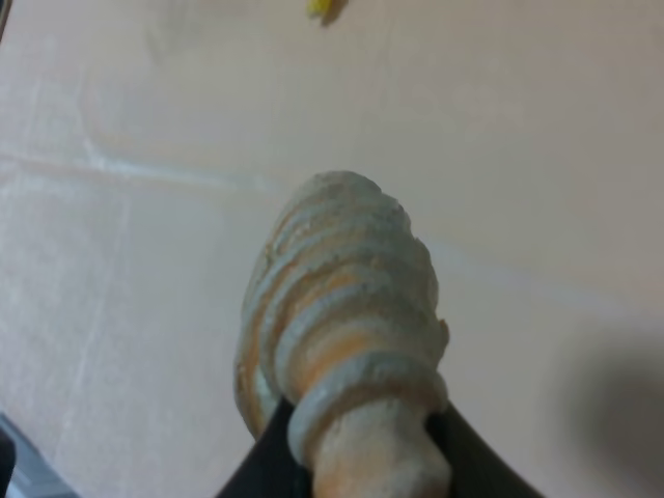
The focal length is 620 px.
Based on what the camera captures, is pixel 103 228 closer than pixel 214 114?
No

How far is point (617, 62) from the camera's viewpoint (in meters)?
0.276

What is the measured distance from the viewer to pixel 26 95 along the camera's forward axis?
0.607 meters

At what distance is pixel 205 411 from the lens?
15.09 inches

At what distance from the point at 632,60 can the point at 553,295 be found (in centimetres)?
10.7

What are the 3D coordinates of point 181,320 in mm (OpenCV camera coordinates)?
(-98, 44, 414)

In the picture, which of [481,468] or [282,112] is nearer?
[481,468]

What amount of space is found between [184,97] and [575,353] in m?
0.323

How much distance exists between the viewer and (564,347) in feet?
0.871

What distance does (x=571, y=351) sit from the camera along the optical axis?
10.37 inches

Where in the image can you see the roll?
(342, 311)

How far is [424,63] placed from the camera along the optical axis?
1.101ft

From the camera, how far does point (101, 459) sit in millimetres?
100

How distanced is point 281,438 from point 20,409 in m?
0.494

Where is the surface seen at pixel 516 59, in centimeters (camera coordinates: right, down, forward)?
(9.0, -9.4, 30.5)

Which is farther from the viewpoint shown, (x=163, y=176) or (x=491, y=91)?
(x=163, y=176)

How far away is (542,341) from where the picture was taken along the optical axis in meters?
0.271
